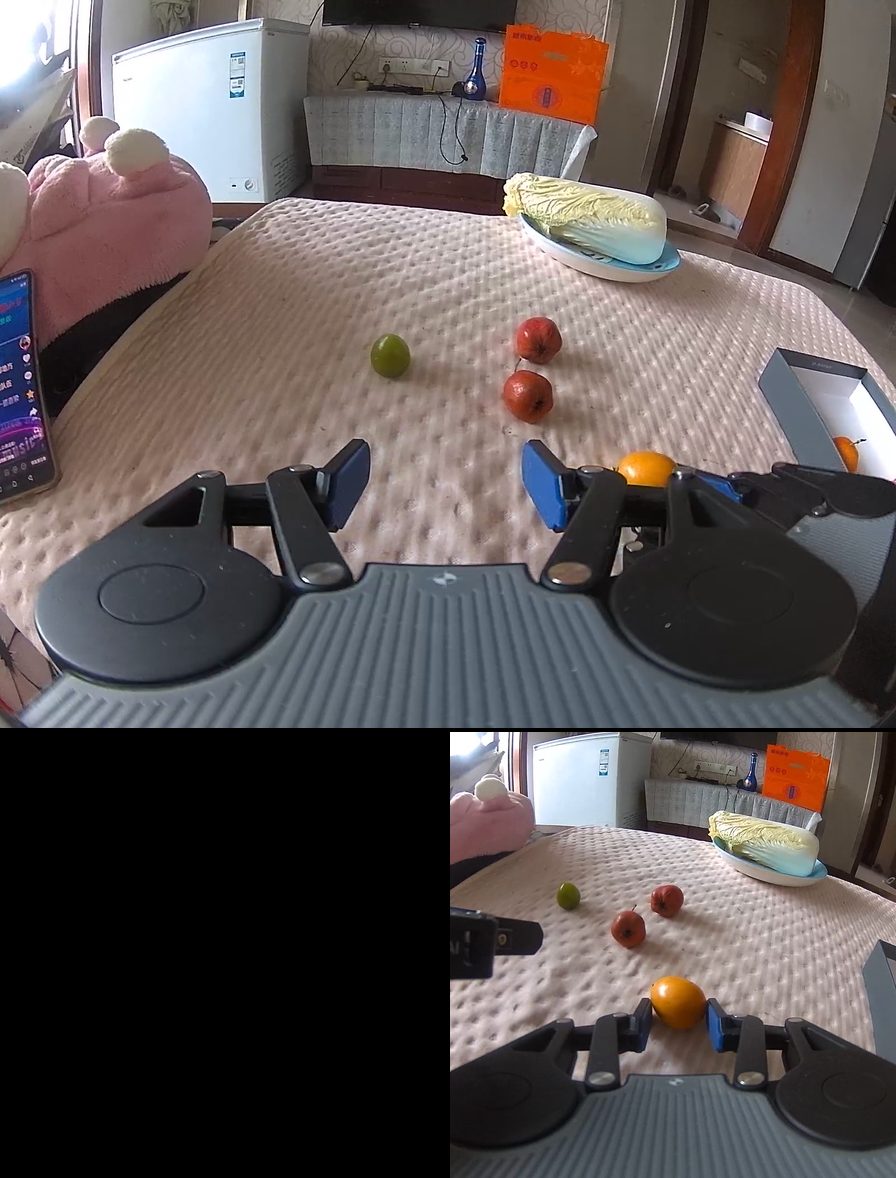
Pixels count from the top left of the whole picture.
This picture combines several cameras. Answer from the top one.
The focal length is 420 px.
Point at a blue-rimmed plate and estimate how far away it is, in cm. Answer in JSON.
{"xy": [621, 271], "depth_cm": 39.9}
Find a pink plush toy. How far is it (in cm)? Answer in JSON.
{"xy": [106, 225], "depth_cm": 23.8}
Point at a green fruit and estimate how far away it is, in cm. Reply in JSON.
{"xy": [390, 355], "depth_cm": 26.8}
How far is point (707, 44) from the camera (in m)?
2.193
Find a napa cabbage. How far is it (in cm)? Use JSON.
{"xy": [588, 220], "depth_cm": 43.2}
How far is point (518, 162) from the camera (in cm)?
161.2
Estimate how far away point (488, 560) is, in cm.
18.4
